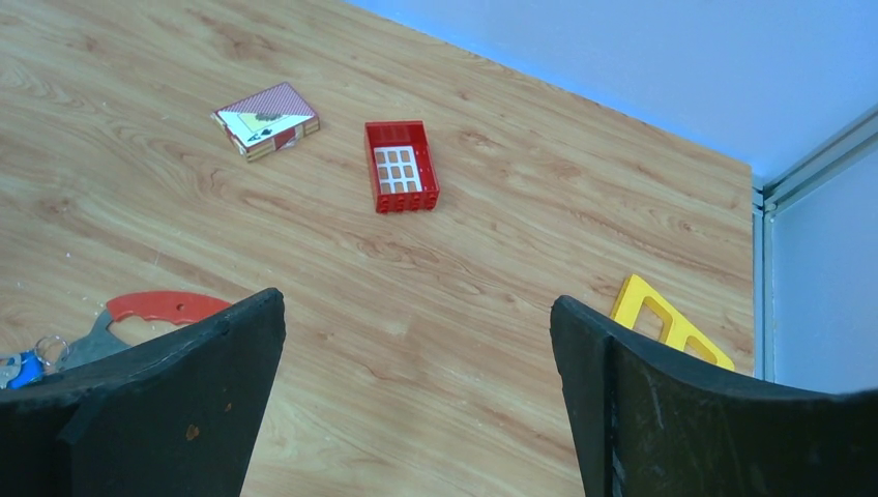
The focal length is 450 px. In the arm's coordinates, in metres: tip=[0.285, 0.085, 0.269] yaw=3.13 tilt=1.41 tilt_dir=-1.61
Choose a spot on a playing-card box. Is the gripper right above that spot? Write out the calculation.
Playing-card box: pixel (272, 118)
Going straight down, the gripper lands at: (374, 423)
Error right in the image ≈ -0.131 m
Error up in the image ≈ 0.300 m
Image right, in the arm's axes = (cos(yaw), sin(yaw)) = (cos(3.13), sin(3.13)) = (-1.000, 0.012)
Image up, in the arm's axes = (-sin(yaw), cos(yaw)) = (-0.012, -1.000)
Move = error right × image right + error up × image up = -0.131 × (-1.000, 0.012) + 0.300 × (-0.012, -1.000) = (0.127, -0.302) m
Goal = tip + move = (0.285, 0.085) + (0.127, -0.302) = (0.412, -0.217) m
Length of the move = √(0.127² + (-0.302)²) = 0.328 m
Lined up (within 0.02 m)? 0.328 ≥ 0.02, so no
